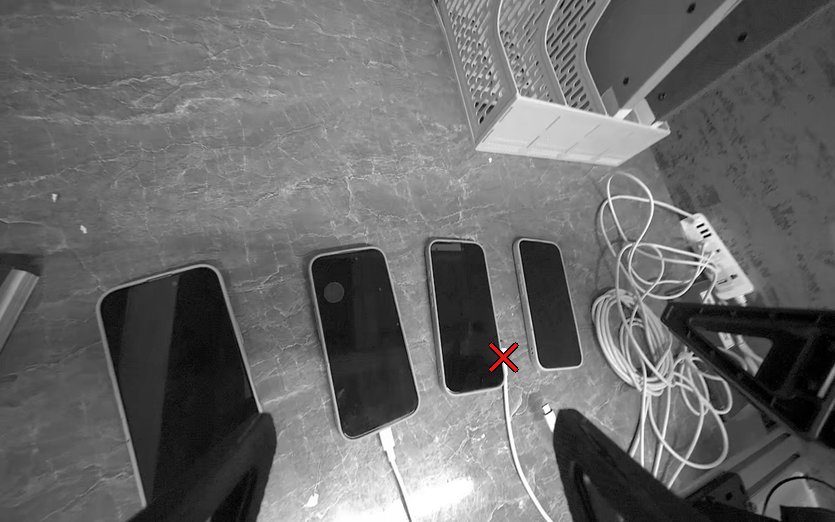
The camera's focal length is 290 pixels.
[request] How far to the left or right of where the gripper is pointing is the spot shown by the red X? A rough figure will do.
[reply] Right by 10 cm
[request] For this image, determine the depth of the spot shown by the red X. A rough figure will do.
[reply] Approximately 32 cm
